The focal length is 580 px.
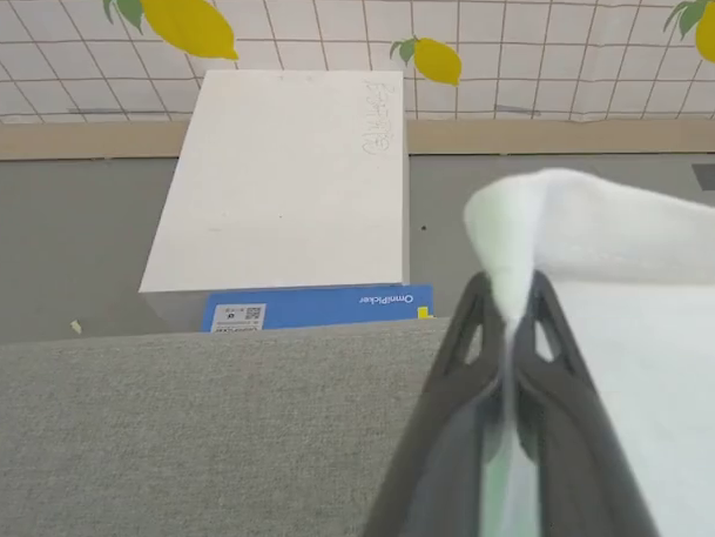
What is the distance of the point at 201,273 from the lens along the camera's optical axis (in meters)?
0.553

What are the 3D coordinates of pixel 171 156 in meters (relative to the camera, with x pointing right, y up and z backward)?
(-0.239, 0.149, -0.824)

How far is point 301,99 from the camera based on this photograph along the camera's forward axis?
663 mm

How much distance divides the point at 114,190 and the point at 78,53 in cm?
18.1

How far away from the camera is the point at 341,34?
64.3 centimetres

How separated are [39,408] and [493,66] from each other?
572 mm

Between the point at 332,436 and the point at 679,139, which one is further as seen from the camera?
the point at 679,139

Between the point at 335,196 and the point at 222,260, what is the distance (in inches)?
4.64

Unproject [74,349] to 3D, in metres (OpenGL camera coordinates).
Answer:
(-0.120, -0.035, -0.281)

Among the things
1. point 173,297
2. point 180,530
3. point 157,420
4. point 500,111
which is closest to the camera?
point 180,530

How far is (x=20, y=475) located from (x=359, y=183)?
1.314 ft

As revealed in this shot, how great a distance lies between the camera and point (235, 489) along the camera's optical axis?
224 millimetres

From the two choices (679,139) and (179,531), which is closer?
(179,531)

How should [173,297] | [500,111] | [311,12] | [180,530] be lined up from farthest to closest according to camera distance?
1. [500,111]
2. [311,12]
3. [173,297]
4. [180,530]

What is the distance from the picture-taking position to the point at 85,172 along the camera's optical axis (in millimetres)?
837

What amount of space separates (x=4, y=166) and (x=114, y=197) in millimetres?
172

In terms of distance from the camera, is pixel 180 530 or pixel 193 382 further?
pixel 193 382

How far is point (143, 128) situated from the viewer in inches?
30.87

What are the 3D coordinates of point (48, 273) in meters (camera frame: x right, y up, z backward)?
(-0.351, -0.004, -0.753)

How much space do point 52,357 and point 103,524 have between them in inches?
3.35

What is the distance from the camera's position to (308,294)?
53.1 cm

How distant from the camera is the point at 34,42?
68.2 cm

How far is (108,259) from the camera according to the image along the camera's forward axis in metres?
0.752
